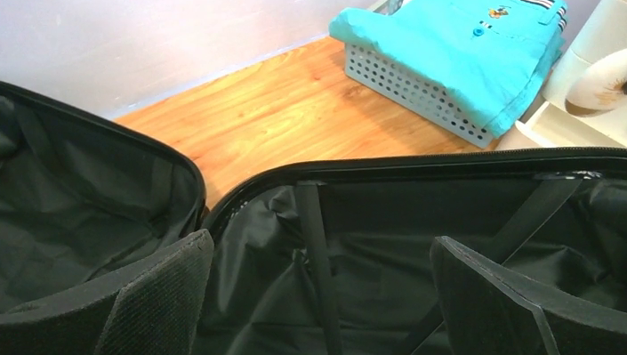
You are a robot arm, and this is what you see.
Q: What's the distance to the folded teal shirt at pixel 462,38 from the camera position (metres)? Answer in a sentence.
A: Along the camera's viewing axis, the folded teal shirt at pixel 462,38 is 0.582 m out.
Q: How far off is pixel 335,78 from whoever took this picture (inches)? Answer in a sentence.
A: In this image, the depth of pixel 335,78 is roughly 26.5 in.
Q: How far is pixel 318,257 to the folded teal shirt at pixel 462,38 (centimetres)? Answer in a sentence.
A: The actual distance between pixel 318,257 and the folded teal shirt at pixel 462,38 is close to 45.1 cm.
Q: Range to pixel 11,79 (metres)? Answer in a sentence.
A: Relative to the camera, pixel 11,79 sits at a depth of 0.496 m.
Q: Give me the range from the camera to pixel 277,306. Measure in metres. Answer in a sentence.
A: Pixel 277,306 appears at a camera distance of 0.375 m.
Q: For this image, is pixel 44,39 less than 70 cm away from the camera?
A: yes
